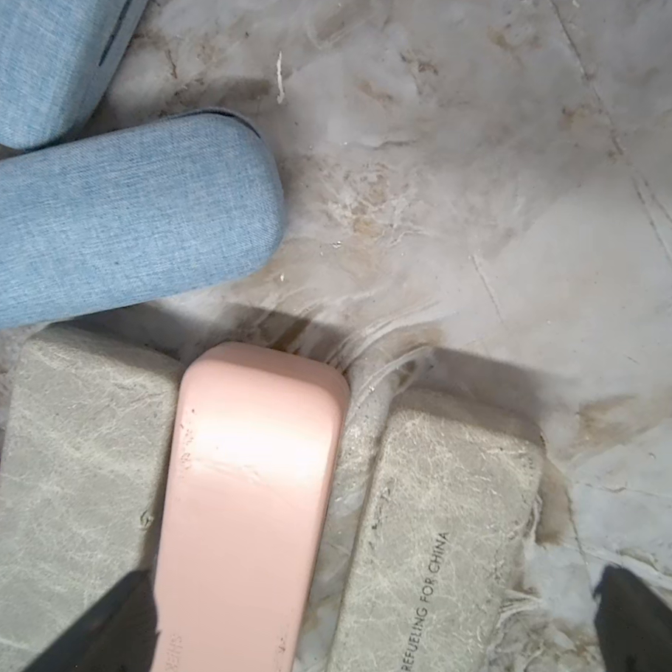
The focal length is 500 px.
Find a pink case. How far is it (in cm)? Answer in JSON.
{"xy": [260, 419], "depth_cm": 20.2}
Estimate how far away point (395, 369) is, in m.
0.227
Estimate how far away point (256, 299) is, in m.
0.224
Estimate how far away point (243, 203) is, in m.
0.187
